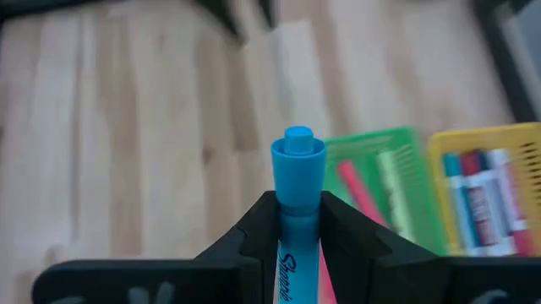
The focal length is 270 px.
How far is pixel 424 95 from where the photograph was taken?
1.184 ft

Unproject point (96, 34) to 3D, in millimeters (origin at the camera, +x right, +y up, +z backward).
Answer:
(-276, 189, -429)

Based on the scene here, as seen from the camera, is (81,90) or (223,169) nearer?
(223,169)

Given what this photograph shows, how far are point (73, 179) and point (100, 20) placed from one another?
255 mm

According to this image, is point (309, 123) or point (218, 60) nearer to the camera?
point (309, 123)

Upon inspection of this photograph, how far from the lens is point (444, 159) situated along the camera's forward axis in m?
0.31

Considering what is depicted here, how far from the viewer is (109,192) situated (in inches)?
14.57

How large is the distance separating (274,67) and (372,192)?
0.21m

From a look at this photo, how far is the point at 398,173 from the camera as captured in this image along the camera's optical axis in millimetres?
329

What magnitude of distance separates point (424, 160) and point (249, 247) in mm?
279

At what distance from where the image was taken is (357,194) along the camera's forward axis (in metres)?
0.33

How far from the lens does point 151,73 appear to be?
40.5 centimetres

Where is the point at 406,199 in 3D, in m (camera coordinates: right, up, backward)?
(0.158, -0.054, -0.321)

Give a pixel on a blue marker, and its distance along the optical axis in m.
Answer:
(297,182), 0.087 m

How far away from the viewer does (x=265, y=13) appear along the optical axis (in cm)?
20.9

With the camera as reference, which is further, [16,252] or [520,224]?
[16,252]

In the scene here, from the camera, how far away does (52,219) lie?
1.210 feet

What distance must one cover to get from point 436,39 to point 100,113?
490 mm
